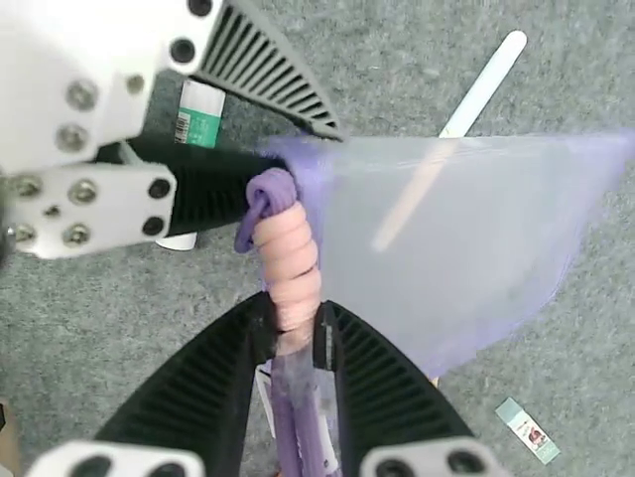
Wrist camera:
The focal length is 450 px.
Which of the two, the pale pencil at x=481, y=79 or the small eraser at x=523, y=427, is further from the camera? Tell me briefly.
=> It's the small eraser.
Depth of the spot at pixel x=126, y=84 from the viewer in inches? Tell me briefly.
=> Approximately 3.2 in.
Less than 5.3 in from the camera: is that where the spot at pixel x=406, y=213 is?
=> No.
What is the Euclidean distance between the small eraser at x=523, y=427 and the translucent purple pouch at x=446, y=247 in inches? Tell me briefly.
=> The distance is about 6.1 in.
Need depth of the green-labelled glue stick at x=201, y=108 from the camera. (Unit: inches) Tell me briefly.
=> Roughly 8.1 in from the viewpoint.
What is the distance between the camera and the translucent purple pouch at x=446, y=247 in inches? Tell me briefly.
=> It's roughly 10.2 in from the lens.
